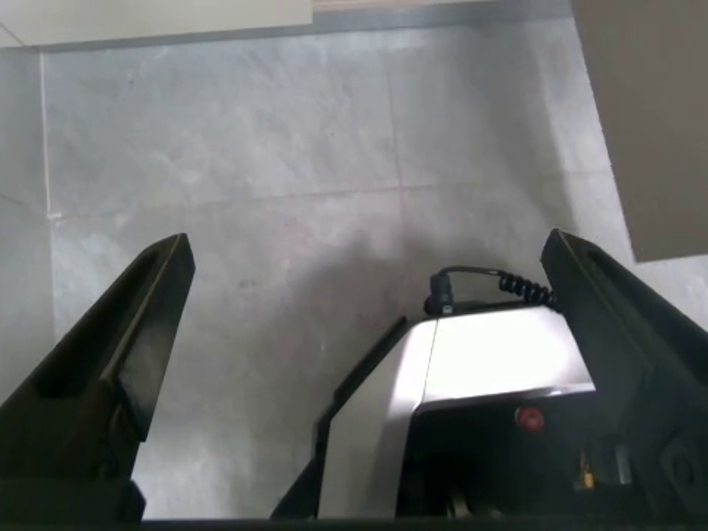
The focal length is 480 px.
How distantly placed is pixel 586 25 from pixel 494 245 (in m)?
0.337

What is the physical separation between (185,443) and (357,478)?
1.141 ft

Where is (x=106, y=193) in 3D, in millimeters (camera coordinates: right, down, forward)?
(-393, -113, 743)

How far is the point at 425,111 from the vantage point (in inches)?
31.82

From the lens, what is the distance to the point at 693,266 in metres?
0.815

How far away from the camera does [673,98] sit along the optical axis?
0.562 metres

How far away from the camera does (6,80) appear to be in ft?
2.147

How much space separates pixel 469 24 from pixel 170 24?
49.0cm

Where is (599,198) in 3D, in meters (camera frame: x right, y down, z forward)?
(0.412, -0.112, 0.820)

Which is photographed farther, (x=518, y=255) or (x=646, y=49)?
(x=518, y=255)

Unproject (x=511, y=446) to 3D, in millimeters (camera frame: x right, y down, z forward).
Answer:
(170, 197, 524)

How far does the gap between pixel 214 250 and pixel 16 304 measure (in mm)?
281

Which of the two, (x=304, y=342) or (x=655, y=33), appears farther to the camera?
(x=304, y=342)

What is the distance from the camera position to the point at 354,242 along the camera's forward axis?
0.776 metres

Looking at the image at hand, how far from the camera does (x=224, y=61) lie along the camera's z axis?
0.781 m

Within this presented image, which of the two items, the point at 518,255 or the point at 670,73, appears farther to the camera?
the point at 518,255

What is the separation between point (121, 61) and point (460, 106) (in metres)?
0.563

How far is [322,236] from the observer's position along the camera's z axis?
0.773m

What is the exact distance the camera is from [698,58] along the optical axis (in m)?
0.537

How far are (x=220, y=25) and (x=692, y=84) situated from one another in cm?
59.5

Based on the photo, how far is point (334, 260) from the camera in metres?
0.771
